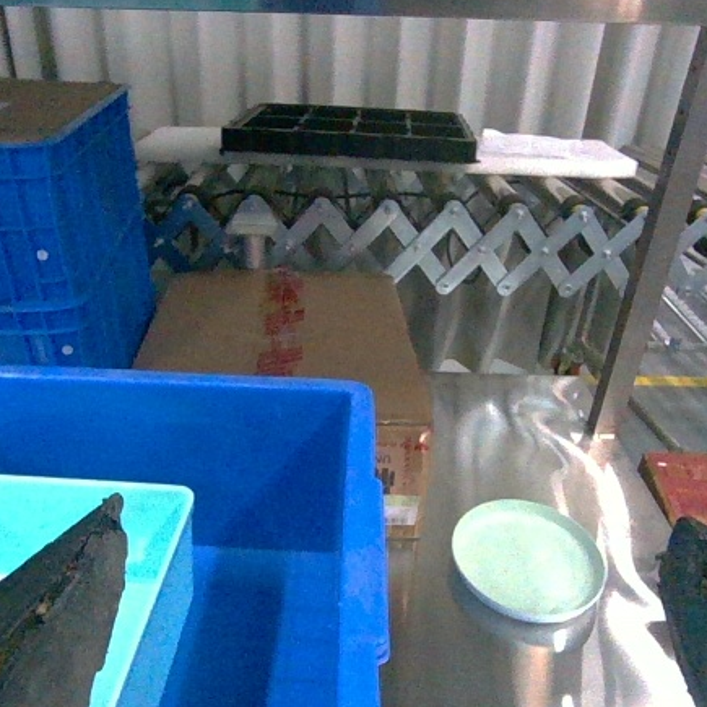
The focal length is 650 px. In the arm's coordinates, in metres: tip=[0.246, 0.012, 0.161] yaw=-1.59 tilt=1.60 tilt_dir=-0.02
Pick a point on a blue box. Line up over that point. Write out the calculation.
Blue box: at (281, 652)
Going straight down, the gripper lands: below the picture
Error right in the picture ≈ -0.045 m
Error up in the picture ≈ 0.261 m
Picture right, in the arm's axes = (cos(yaw), sin(yaw)) = (cos(-1.59), sin(-1.59)) = (-0.019, -1.000)
Picture up, in the arm's axes = (-sin(yaw), cos(yaw)) = (1.000, -0.019)
Move = error right × picture right + error up × picture up = -0.045 × (-0.019, -1.000) + 0.261 × (1.000, -0.019) = (0.262, 0.040) m
Target = tip + move = (0.246, 0.012) + (0.262, 0.040) = (0.508, 0.052) m
Length of the move = √(0.262² + 0.040²) = 0.265 m
Already lined up (within 0.02 m)? 0.265 ≥ 0.02, so no
